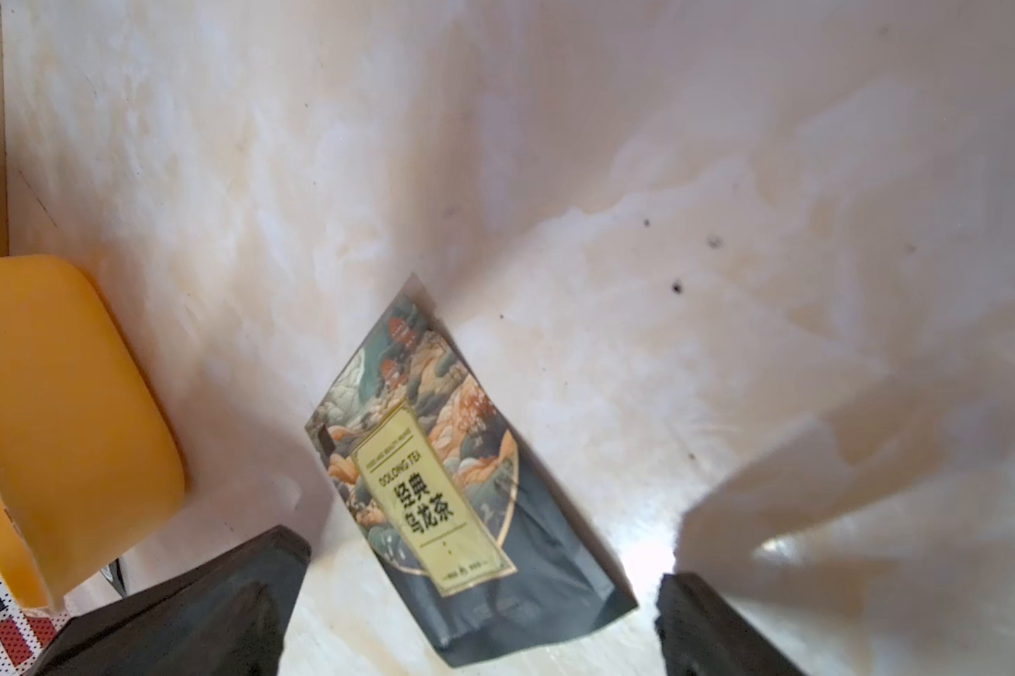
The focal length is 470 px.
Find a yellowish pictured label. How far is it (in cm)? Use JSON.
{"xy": [437, 488], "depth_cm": 13.6}
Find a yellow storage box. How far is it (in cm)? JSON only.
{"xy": [25, 400], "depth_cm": 18.6}
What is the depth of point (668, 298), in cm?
8.5
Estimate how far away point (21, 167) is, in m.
0.25
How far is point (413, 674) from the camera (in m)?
0.18
